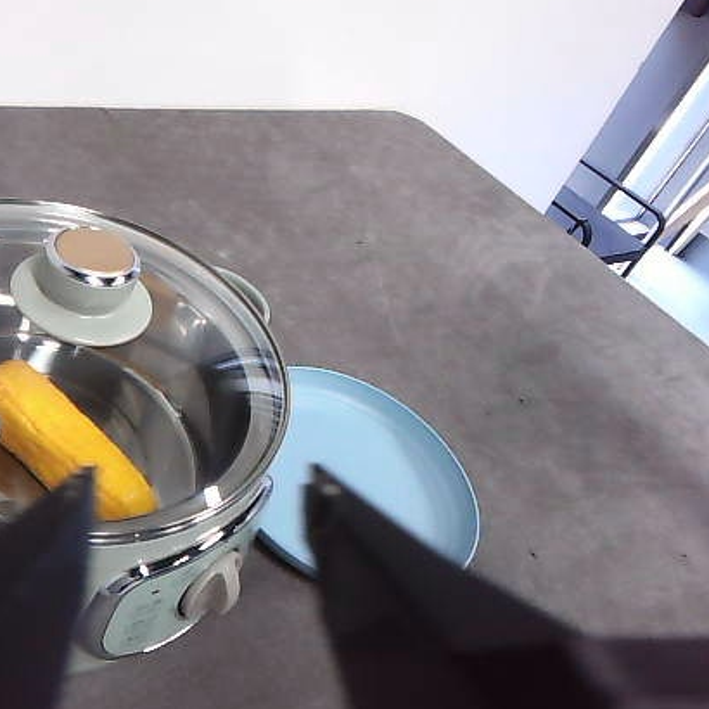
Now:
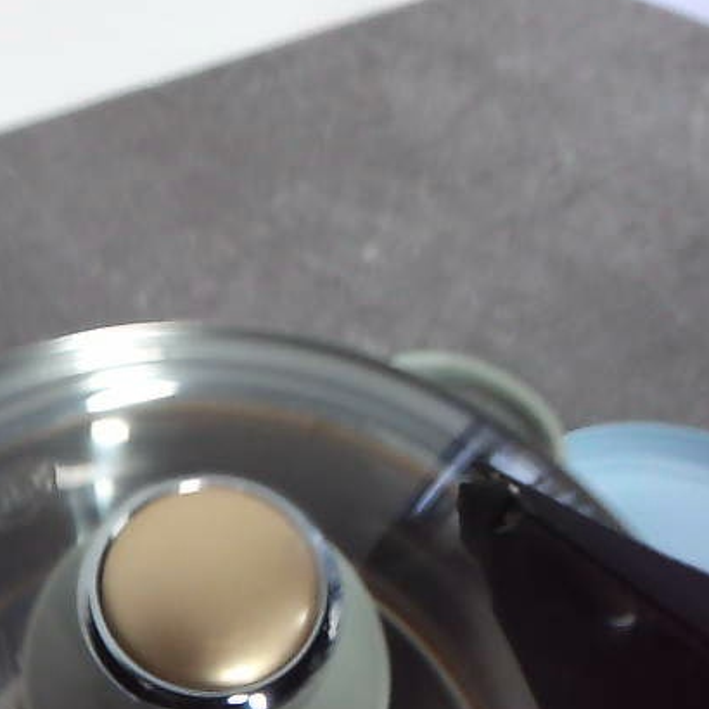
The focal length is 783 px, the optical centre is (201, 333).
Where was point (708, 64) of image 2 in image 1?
[488, 210]
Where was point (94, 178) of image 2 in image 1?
[51, 156]
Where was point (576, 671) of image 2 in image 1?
on the gripper
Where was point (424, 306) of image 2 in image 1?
hidden
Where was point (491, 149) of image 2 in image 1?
[324, 218]
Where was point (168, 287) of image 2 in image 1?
hidden
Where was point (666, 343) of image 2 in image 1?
[383, 350]
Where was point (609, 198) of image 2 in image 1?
[385, 266]
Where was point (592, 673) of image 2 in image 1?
on the gripper
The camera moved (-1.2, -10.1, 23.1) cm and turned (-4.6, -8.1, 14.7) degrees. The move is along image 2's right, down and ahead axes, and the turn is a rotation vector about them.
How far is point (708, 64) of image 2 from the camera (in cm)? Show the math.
Same point in image 1: (488, 210)
Lens distortion: small
Without the rotation = (488, 210) rotated by (4.6, 8.1, -14.7) degrees = (574, 45)
Shift in x = 574 - 708 = -134 px
Pixels from centre = 574 - 201 = 373 px
Depth = (focal length · move right - pixels from centre · move ahead) / shift = (783 · (-1.2) - 373 · 23.1) / (-134) = (-939.6 - 8616.3) / (-134) = -9555.9 / (-134) = 71.3 cm
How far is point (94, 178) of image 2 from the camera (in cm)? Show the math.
Same point in image 1: (51, 156)
Lens distortion: small
Without the rotation = (51, 156) rotated by (4.6, 8.1, -14.7) degrees = (113, 124)
Shift in y = 124 - 178 = -54 px
Pixels from centre = 124 - 333 = -209 px
Depth = (focal length · move down - pixels from centre · move ahead) / shift = (783 · (-10.1) - (-209) · 23.1) / (-54) = (-7908.3 - (-4827.9)) / (-54) = -3080.4 / (-54) = 57.0 cm
